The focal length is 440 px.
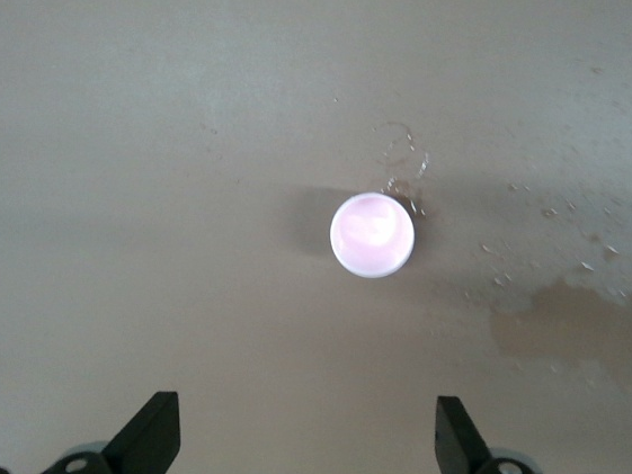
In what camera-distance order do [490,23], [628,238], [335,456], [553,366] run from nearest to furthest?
[490,23], [628,238], [553,366], [335,456]

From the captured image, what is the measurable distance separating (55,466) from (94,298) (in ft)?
1.551

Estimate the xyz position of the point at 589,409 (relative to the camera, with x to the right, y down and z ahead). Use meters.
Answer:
(0.330, 0.208, 0.500)

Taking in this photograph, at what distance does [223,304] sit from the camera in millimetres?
518

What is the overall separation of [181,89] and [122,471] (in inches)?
16.67

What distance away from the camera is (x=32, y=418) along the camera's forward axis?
583 millimetres

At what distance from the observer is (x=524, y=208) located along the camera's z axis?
18.01 inches

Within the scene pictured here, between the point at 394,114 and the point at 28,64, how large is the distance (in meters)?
0.388

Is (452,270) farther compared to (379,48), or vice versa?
(452,270)

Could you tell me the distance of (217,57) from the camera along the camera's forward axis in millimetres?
456

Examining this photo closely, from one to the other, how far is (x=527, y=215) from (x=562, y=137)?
85mm

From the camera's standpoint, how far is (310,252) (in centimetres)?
49.3

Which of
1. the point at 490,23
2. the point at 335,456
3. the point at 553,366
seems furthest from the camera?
the point at 335,456

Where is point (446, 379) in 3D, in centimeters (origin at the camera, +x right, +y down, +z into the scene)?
(15.7, 17.2, 51.1)

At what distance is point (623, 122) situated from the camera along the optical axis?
0.428 meters

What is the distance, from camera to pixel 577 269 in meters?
0.465

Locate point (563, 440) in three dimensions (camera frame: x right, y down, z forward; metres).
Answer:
(0.307, 0.252, 0.513)

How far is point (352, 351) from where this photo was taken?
0.515 m

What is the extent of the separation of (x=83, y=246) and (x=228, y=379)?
0.766 ft

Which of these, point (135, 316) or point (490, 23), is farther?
point (135, 316)

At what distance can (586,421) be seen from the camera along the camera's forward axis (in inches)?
19.85

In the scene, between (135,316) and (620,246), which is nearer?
(620,246)

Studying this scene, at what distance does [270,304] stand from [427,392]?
0.714 feet
